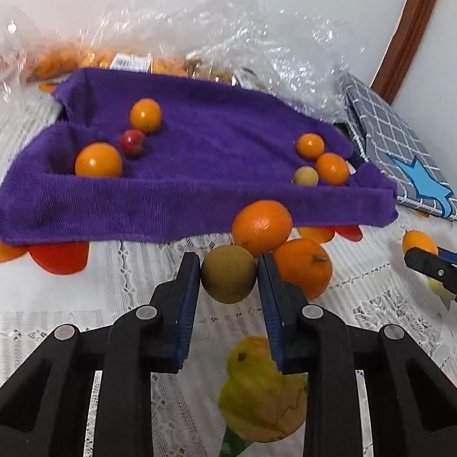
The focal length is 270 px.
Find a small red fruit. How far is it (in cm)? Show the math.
Location: (133, 143)
Edge pixels: (129, 157), (133, 129)
Span in pixels = √((133 − 129)² + (157 − 129)²) = 28 px
Actual span ≈ 2.3 cm
Distance = focal length × actual span / span in pixels = 270 × 2.3 / 28 = 22.2 cm
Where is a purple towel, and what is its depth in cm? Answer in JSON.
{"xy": [197, 167], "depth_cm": 24.1}
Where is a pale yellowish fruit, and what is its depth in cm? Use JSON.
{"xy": [306, 176], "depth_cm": 25.6}
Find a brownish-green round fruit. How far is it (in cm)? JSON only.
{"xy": [229, 274], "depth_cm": 11.3}
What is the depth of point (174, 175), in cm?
22.3
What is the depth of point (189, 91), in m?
0.327
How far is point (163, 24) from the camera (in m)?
0.367
